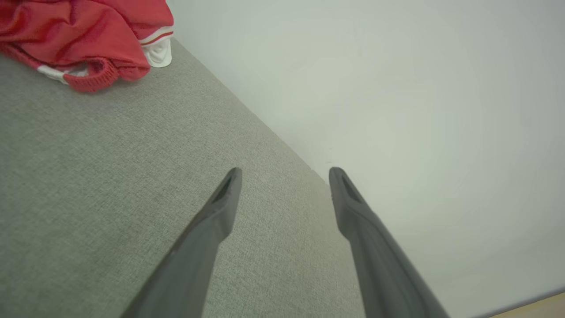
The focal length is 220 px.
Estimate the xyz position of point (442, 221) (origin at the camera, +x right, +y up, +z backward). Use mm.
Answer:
(594, -198, -783)

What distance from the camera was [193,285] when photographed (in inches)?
2.41

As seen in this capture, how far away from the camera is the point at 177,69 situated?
0.339 metres

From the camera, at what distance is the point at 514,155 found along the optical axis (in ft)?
2.074

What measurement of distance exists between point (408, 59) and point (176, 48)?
0.540 metres

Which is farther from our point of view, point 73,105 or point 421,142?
point 421,142

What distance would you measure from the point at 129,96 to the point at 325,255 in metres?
0.324

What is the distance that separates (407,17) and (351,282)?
583 mm

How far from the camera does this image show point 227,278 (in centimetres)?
19.5

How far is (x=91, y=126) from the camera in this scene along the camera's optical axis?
0.590 ft

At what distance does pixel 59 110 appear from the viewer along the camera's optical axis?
0.550ft

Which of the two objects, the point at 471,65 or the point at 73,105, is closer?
the point at 73,105

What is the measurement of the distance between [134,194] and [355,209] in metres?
0.178

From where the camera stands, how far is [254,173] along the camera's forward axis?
0.311 m

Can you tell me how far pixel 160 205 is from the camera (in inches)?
7.37

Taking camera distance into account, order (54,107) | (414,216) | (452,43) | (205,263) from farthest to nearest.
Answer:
(414,216) > (452,43) > (54,107) > (205,263)

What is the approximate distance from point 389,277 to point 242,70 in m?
0.606

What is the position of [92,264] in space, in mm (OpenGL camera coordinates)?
(-126, -63, -136)

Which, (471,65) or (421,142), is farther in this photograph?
(421,142)

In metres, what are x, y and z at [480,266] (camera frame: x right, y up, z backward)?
(0.867, -0.428, -0.895)

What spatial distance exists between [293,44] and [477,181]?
0.731 metres

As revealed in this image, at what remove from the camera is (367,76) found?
55.7 cm

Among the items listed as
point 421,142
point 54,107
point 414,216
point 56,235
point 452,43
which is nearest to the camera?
point 56,235
